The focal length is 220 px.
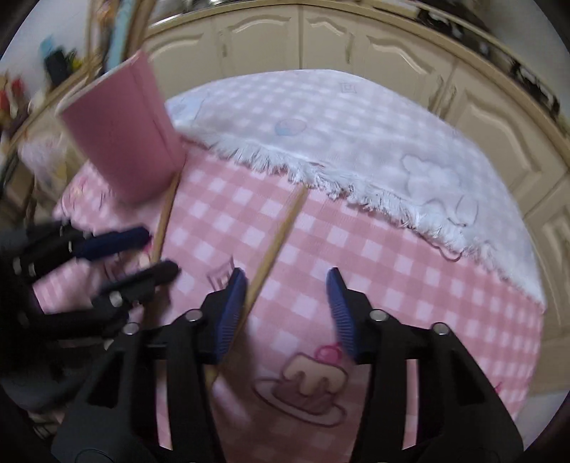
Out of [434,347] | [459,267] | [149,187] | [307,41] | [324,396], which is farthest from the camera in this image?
[307,41]

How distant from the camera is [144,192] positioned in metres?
0.150

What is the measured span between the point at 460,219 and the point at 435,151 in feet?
0.259

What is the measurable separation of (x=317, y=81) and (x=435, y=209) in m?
0.207

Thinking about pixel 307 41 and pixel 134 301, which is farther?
pixel 307 41

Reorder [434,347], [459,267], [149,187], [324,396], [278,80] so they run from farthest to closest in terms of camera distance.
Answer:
1. [278,80]
2. [149,187]
3. [459,267]
4. [324,396]
5. [434,347]

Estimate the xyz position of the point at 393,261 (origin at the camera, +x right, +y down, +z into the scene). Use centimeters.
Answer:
(6.8, 2.7, 12.7)

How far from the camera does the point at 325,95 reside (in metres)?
0.219

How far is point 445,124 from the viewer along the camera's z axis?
198 mm

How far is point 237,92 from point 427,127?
225 mm

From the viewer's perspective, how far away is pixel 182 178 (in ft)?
0.548

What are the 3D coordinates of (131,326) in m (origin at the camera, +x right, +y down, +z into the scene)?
(-0.061, 0.042, 0.063)

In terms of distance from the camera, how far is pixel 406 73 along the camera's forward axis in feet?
1.662

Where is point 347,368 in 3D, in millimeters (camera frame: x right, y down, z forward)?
(33, 82, 98)

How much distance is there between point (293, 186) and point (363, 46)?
0.792m

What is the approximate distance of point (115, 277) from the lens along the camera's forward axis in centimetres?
12.5

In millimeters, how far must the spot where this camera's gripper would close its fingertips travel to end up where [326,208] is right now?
54

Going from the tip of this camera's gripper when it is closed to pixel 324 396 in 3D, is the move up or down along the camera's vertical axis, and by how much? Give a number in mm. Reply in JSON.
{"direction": "down", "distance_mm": 60}

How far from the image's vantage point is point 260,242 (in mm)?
137

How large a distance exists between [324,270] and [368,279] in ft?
0.092

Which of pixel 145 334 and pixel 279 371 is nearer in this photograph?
pixel 145 334

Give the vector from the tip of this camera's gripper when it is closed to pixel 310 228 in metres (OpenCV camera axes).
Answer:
(0.014, -0.031, 0.012)

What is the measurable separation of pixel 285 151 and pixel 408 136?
4.95 inches

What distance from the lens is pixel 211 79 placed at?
859 mm

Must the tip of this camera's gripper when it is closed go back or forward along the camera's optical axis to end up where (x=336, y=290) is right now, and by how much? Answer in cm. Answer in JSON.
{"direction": "back", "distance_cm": 2.7}

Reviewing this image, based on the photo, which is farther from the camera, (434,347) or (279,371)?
(279,371)

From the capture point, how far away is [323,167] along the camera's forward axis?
0.161 meters
